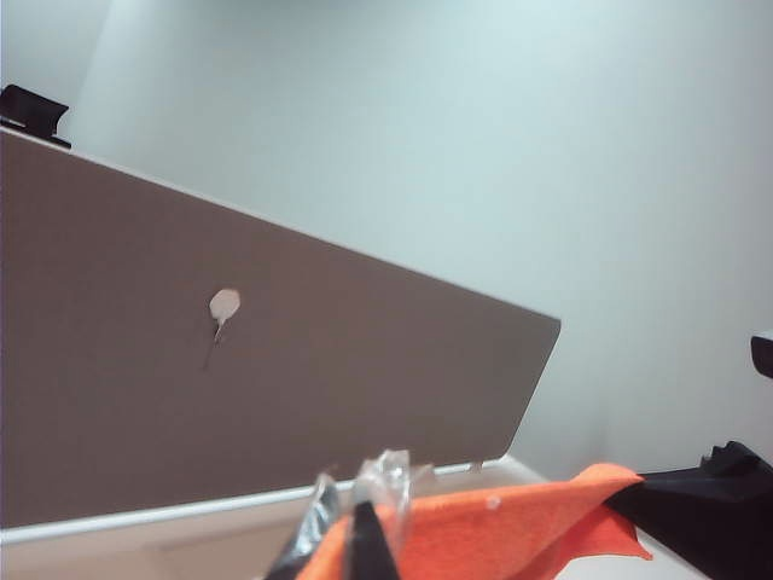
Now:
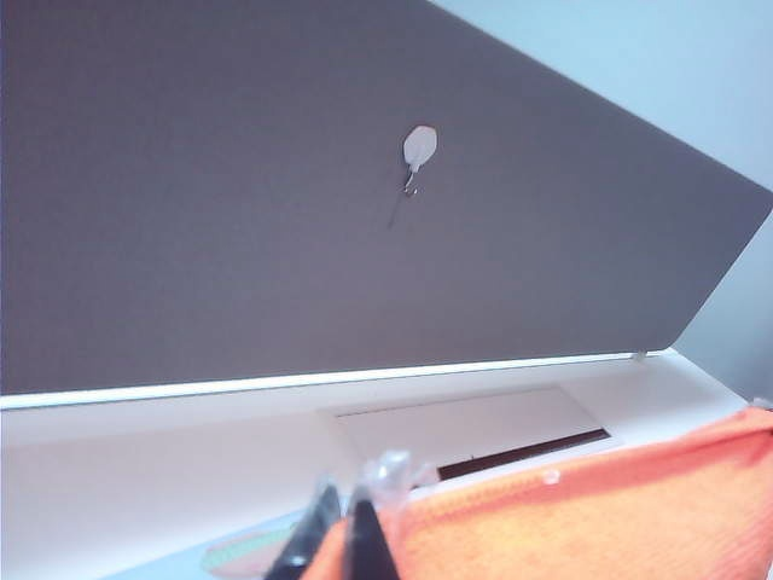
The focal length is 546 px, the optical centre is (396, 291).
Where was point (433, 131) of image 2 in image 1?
[235, 292]
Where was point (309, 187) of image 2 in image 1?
[124, 344]
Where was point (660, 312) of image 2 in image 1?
[483, 424]
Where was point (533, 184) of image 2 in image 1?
[333, 326]
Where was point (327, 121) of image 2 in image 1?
[138, 292]
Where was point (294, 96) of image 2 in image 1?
[106, 276]
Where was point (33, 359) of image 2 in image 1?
out of view
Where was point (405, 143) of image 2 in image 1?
[210, 303]
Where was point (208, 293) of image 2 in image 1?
[29, 442]
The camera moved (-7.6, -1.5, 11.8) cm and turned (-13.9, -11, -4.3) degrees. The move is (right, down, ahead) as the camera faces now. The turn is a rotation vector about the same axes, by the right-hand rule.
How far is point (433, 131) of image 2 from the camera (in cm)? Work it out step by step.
In image 1: (235, 292)
Lens distortion: small
With the camera's turn undone = (235, 292) rotated by (13.9, 11, 4.3) degrees = (347, 151)
Parallax in x = 347 - 433 = -86 px
Pixels from centre = 347 - 396 = -49 px
Depth = (focal length × move right - pixels from centre × move ahead) / parallax = (546 × (-7.6) - (-49) × 11.8) / (-86) = (-4149.6 - (-578.2)) / (-86) = -3571.4 / (-86) = 41.5 cm
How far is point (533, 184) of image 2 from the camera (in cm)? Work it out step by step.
In image 1: (333, 326)
Lens distortion: small
With the camera's turn undone = (333, 326) rotated by (13.9, 11, 4.3) degrees = (441, 191)
Parallax in x = 441 - 533 = -92 px
Pixels from centre = 441 - 396 = 45 px
Depth = (focal length × move right - pixels from centre × move ahead) / parallax = (546 × (-7.6) - 45 × 11.8) / (-92) = (-4149.6 - 531) / (-92) = -4680.6 / (-92) = 50.9 cm
